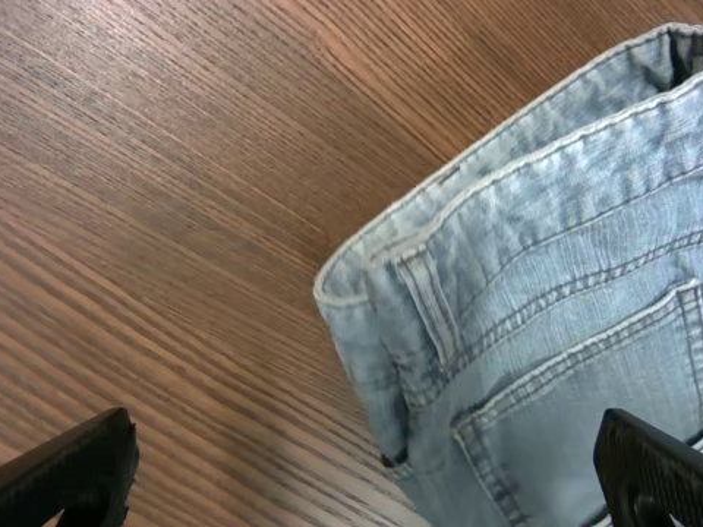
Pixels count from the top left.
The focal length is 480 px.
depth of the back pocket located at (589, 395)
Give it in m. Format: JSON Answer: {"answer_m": 0.223}
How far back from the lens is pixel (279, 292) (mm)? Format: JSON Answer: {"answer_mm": 207}
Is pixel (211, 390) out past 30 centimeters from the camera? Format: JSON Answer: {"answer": false}
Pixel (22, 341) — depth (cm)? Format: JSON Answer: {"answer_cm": 19.3}
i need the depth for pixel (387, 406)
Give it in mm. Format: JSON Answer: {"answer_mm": 215}
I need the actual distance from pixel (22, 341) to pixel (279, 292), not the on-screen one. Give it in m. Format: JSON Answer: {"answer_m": 0.103}
